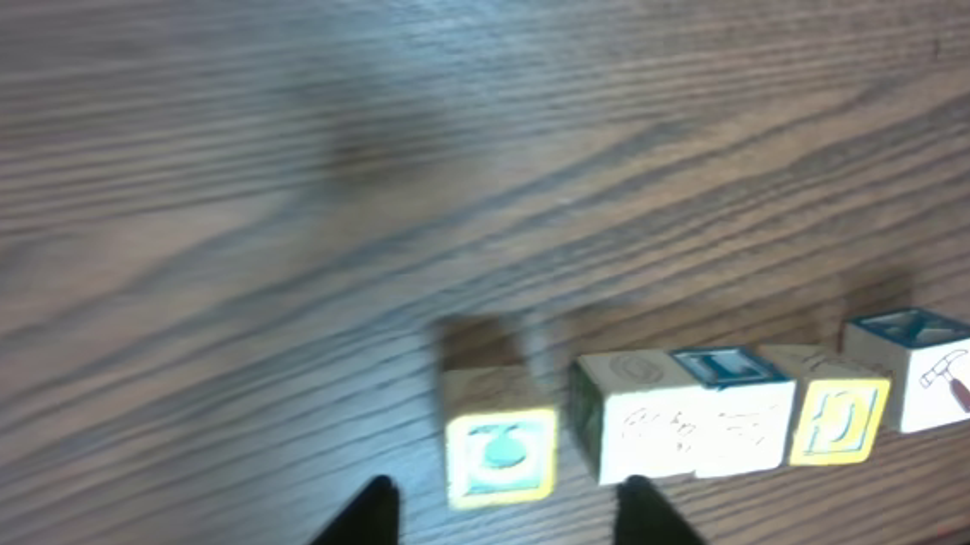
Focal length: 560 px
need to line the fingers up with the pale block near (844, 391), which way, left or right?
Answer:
right
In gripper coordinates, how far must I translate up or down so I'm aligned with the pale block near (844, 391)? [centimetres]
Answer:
down: 2.6 centimetres
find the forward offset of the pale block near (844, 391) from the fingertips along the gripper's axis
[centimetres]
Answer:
7.2 centimetres
